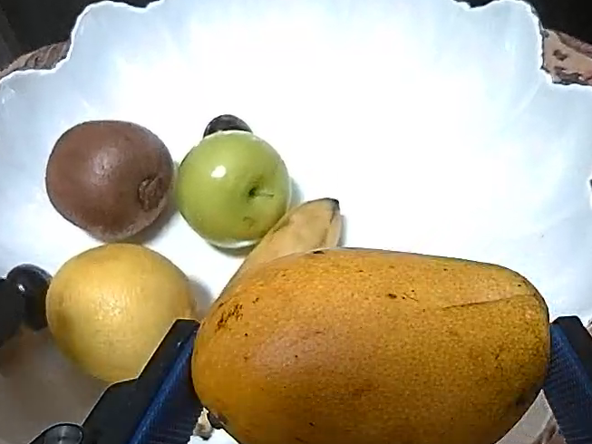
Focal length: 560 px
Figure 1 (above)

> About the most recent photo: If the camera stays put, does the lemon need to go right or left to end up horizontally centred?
Right.
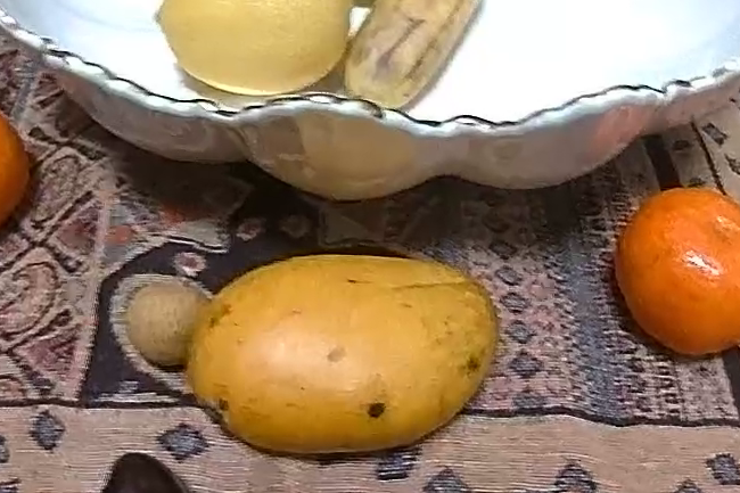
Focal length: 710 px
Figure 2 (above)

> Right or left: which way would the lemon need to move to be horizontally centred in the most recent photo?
Right.
